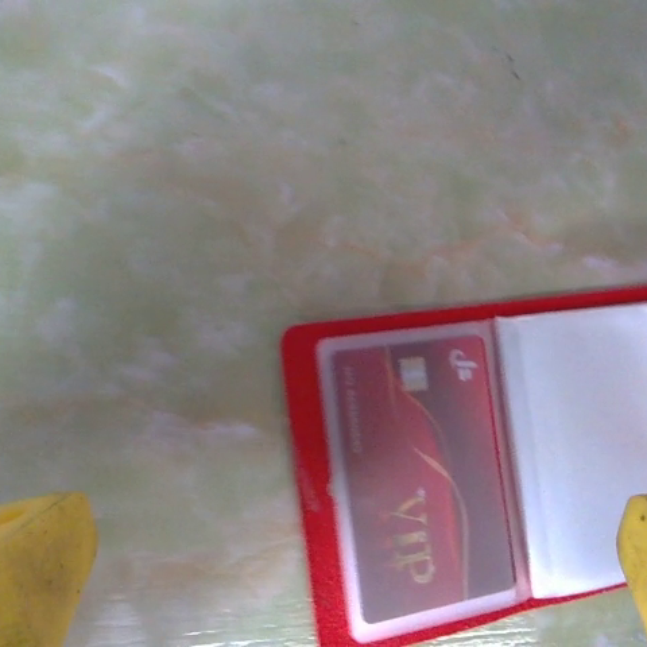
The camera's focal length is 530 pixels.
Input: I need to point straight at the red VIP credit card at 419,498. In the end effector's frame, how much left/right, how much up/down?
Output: right by 2.1cm, down by 6.1cm
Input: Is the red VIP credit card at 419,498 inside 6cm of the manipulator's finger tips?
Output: no
